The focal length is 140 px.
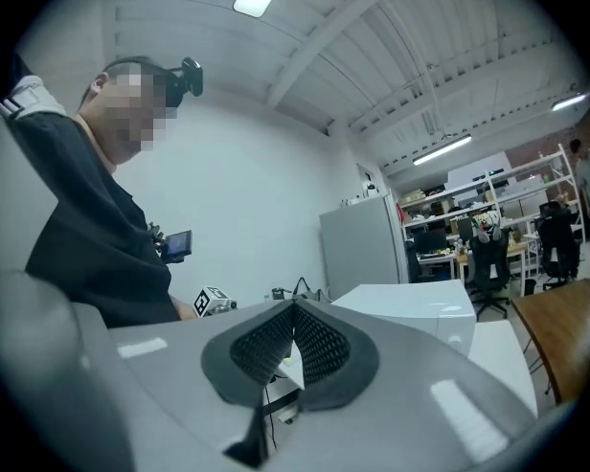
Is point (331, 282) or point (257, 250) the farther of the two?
point (331, 282)

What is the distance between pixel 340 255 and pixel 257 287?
605mm

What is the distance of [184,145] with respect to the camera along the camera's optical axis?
0.735 m

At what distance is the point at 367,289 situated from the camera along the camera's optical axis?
22.60 inches

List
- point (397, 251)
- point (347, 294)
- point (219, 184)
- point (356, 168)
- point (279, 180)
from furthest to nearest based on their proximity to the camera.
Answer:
point (356, 168)
point (279, 180)
point (219, 184)
point (397, 251)
point (347, 294)

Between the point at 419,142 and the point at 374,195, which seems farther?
the point at 419,142

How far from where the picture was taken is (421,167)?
2462 millimetres

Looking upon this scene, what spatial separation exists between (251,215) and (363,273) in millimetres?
838

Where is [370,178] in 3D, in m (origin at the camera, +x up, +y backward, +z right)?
(0.737, -1.666, 0.968)

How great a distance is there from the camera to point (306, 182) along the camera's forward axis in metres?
1.313

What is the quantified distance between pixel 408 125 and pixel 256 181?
260.0 centimetres

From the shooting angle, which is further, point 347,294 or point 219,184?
point 219,184

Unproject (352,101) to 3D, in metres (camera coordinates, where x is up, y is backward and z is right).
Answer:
(1.661, -1.325, 0.716)

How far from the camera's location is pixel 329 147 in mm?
1700

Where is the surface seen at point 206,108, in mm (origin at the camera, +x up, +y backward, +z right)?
(1034, -839, -733)

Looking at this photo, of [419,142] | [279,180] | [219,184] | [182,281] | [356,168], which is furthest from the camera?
[419,142]

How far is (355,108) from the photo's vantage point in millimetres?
1428

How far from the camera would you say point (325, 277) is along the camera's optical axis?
1221mm

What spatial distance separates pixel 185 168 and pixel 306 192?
97.2 cm

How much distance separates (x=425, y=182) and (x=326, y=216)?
370.6 centimetres

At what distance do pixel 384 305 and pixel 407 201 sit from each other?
10.087ft

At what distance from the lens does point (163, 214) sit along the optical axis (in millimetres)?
638

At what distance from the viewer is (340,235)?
39.55 inches
